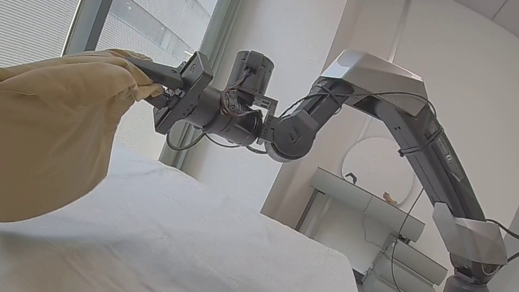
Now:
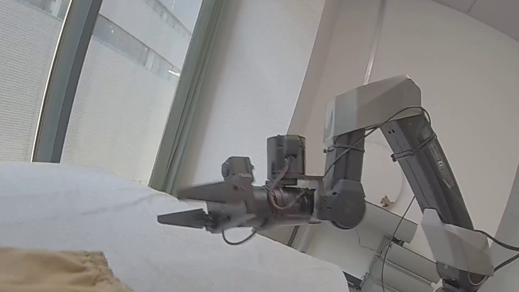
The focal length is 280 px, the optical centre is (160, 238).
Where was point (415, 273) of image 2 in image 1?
[417, 273]
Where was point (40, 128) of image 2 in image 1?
hidden
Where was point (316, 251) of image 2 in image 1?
[323, 239]
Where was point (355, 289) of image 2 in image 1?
[358, 282]
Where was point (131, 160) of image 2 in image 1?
[143, 134]
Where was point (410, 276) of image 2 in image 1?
[413, 275]
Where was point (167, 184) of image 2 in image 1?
[177, 161]
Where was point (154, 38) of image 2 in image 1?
[172, 17]
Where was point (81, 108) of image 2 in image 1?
hidden
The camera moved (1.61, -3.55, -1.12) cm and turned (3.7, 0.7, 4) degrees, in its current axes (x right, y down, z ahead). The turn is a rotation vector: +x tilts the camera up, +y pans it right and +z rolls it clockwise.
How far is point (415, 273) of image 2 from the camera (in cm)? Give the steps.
Match in image 1: (417, 273)
Lens distortion: too large to triangulate
Estimated depth ~ 179.6 cm
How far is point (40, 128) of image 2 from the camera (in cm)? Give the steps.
Match in image 1: hidden, so can't triangulate
Estimated depth ~ 139.4 cm
